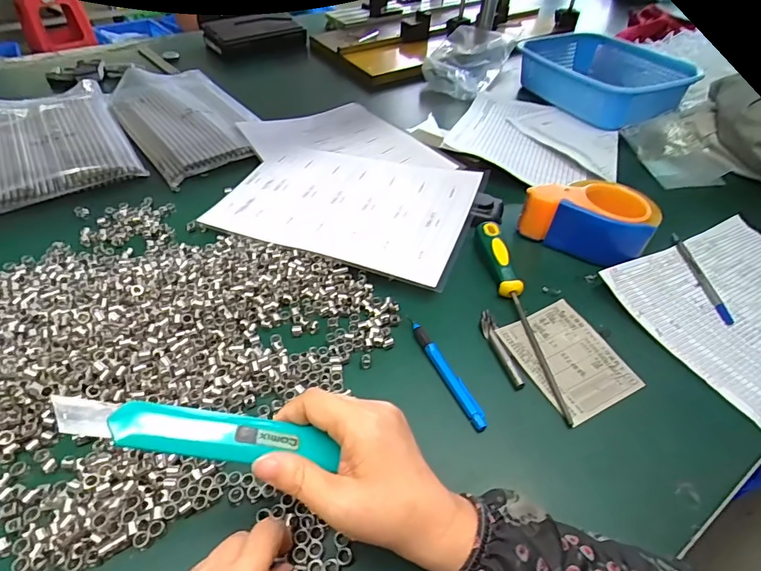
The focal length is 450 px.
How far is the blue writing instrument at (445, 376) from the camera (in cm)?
40.2
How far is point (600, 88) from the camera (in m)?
0.787
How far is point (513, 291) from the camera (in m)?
0.439
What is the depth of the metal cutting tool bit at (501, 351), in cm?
42.6
